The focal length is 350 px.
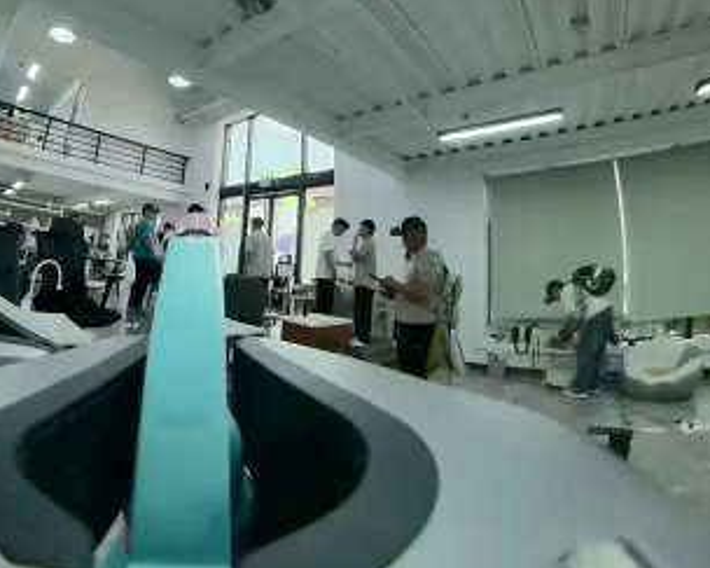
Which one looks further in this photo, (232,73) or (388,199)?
(388,199)

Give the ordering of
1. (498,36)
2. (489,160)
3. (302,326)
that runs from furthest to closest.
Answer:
(489,160), (302,326), (498,36)

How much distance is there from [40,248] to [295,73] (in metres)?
2.670

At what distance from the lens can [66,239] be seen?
2.213 meters

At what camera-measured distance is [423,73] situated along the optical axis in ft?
9.663

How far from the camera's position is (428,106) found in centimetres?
344.5

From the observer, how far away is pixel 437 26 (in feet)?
7.426

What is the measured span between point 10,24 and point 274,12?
1.690 metres

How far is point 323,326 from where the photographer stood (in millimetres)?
3389

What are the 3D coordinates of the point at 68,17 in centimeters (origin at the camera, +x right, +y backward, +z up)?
(-165.5, -125.0, 159.8)

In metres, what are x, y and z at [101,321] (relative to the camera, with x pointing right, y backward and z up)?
(-1.763, -2.194, -0.386)

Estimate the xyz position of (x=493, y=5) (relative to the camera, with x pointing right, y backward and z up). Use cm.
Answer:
(111.5, -205.7, 172.7)

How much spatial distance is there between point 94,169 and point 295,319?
4854 millimetres

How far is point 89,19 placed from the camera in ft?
4.451

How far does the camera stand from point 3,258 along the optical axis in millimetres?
1535

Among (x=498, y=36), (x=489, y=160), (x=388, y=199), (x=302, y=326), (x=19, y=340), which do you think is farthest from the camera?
(x=388, y=199)

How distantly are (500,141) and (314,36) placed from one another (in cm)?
356.9

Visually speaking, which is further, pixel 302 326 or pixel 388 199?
pixel 388 199

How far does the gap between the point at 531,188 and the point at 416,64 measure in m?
3.008

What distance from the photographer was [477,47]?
2.566m

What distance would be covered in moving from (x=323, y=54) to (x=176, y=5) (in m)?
1.270

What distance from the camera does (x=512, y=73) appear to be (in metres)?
2.993
